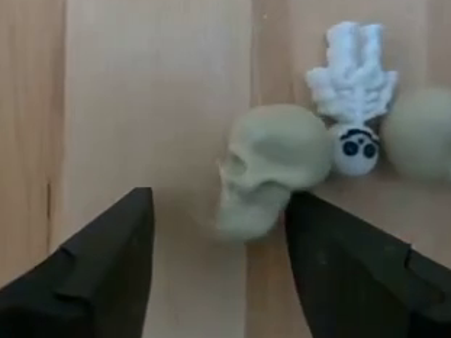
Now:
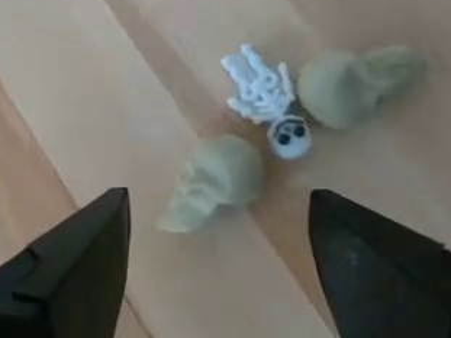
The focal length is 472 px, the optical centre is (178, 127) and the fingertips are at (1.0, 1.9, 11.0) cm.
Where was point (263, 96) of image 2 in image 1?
[357, 89]
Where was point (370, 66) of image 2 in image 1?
out of view
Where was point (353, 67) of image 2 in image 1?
out of view
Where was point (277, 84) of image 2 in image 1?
[378, 88]
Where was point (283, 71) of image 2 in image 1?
[391, 79]
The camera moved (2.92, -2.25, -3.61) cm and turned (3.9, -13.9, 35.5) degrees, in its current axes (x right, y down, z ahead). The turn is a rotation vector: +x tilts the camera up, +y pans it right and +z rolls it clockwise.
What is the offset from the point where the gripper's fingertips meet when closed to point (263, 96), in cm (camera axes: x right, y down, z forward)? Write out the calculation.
In image 1: (357, 89)
Lens distortion: small
Corrected for the turn = (357, 89) rotated by (-3.9, 13.9, -35.5) degrees = (438, -28)
Disparity in x = 438 - 263 = 175 px
Pixels from centre = 438 - 178 = 260 px
Depth = (focal length * move right - pixels from centre * move ahead) / disparity = (472 * 2.92 - 260 * (-3.61)) / 175 = (1378.24 - (-938.6)) / 175 = 2316.84 / 175 = 13.2 cm
Right of the camera = (x - centre x) * depth / focal length = (263 - 178) * 13.2 / 472 = 2.4 cm
Down from the camera = (y - centre y) * depth / focal length = (96 - 127) * 13.2 / 472 = -0.9 cm
From the fingertips = (right, down, depth) - fingertips = (2.4, -0.9, 13.2) - (1.0, 1.9, 11.0) = (1.4, -2.8, 2.2) cm
Between the fingers? no
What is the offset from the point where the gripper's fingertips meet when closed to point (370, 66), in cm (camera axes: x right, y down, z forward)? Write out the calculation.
In image 1: out of view, so can't triangulate
Depth ~ 12.0 cm
Right of the camera = (x - centre x) * depth / focal length = (370 - 178) * 12.0 / 472 = 4.9 cm
Down from the camera = (y - centre y) * depth / focal length = (66 - 127) * 12.0 / 472 = -1.6 cm
From the fingertips = (right, down, depth) - fingertips = (4.9, -1.6, 12.0) - (1.0, 1.9, 11.0) = (3.9, -3.5, 1.0) cm
Between the fingers? no
